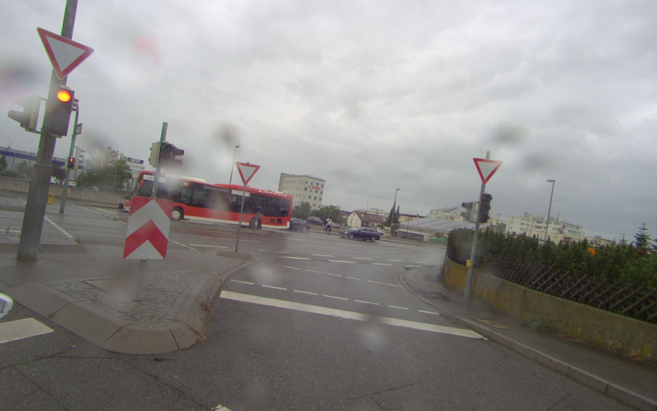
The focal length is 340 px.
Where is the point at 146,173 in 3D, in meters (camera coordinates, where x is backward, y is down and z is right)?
(-21.40, -2.53, -11.66)

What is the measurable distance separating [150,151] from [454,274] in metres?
10.4

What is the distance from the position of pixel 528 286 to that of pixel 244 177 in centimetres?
874

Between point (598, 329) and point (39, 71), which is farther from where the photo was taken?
point (598, 329)

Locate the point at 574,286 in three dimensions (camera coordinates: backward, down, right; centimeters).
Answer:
(-717, 146, 518)

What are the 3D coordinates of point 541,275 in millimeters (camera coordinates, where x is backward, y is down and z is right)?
(-8081, 1401, 5068)

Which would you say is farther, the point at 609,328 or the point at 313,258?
the point at 313,258

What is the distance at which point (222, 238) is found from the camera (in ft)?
14.5

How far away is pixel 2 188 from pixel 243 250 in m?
26.2

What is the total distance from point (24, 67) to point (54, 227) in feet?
23.5

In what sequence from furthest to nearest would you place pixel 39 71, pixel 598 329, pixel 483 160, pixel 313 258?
pixel 313 258
pixel 483 160
pixel 598 329
pixel 39 71

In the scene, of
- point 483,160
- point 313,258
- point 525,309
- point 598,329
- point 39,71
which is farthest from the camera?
point 313,258

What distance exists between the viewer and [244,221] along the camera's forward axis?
1022 inches

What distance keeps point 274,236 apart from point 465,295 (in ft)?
48.9

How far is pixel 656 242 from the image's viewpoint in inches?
1221

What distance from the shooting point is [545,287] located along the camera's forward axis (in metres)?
7.75

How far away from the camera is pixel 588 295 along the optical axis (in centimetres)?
664

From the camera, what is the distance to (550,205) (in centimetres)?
2965

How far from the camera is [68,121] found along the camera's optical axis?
20.0ft

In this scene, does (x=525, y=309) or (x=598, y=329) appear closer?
(x=598, y=329)

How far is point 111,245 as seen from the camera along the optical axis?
372 inches

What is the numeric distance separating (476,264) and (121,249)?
1037 cm

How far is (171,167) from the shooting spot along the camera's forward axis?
331 inches
